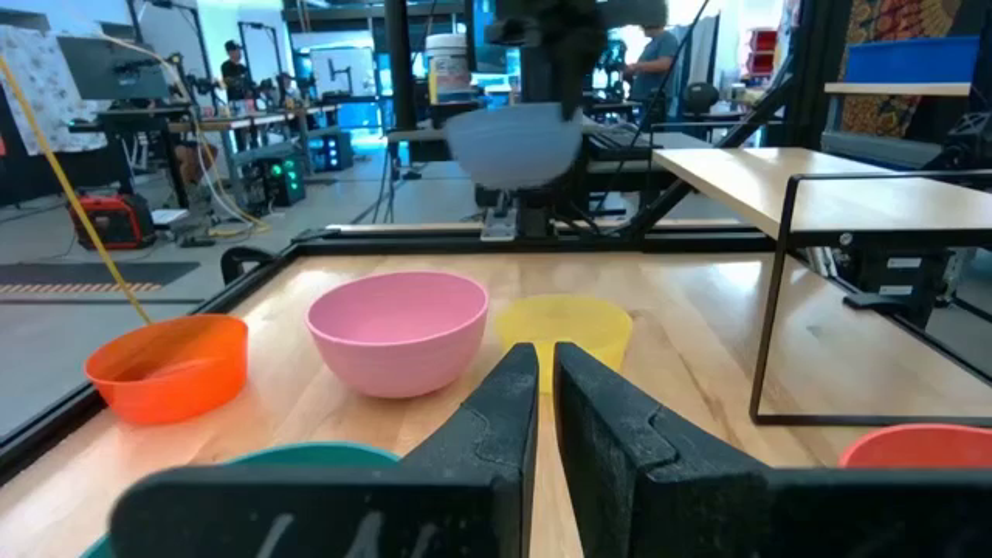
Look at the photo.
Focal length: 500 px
required jaw opening for the pink bowl at pixel (397, 324) (meters) = 0.12
viewer distance to the orange bowl at pixel (146, 365) (meters) = 0.44
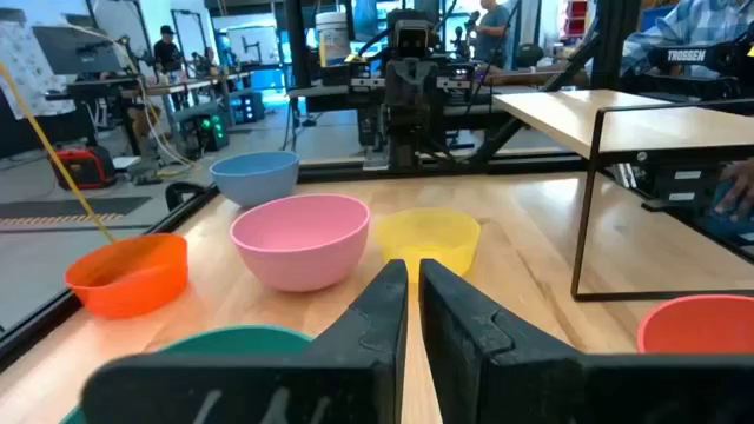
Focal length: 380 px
viewer distance to the yellow bowl at pixel (425, 233) (meters) = 0.48
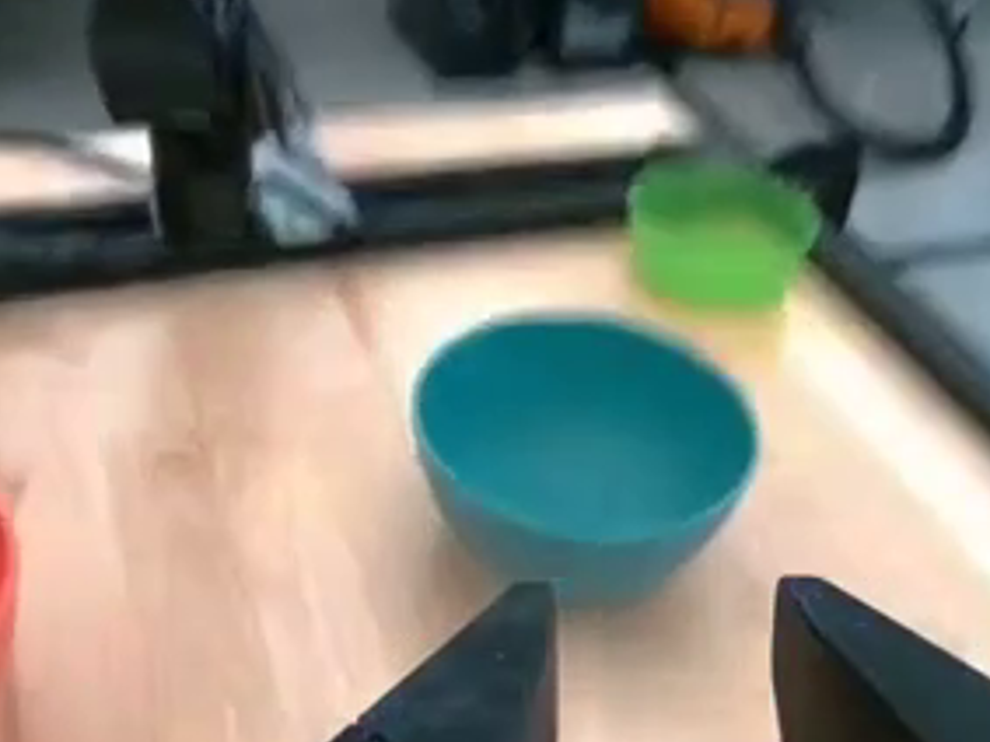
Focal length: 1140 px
viewer distance to the green bowl at pixel (729, 218) (meters) = 0.72
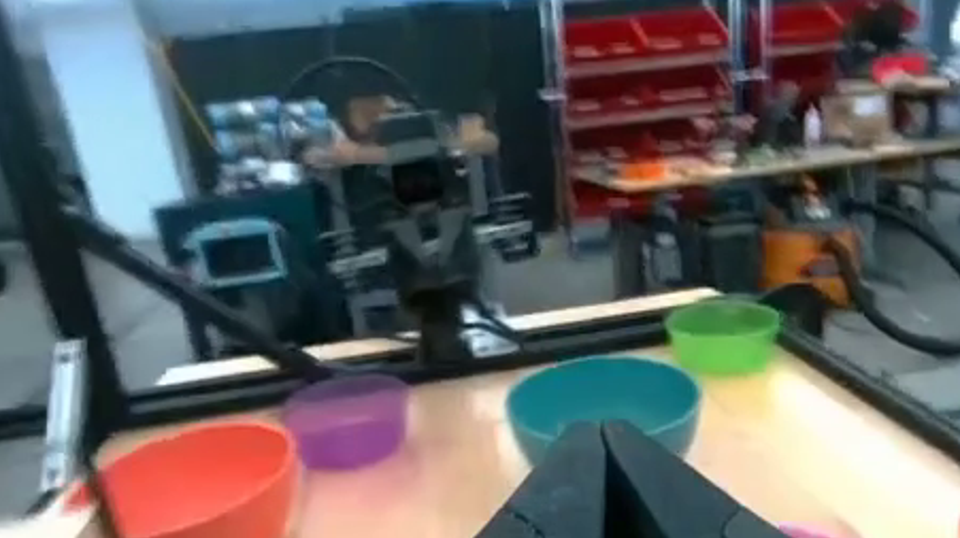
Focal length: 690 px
viewer distance to the purple bowl at pixel (341, 413) (meters) = 0.59
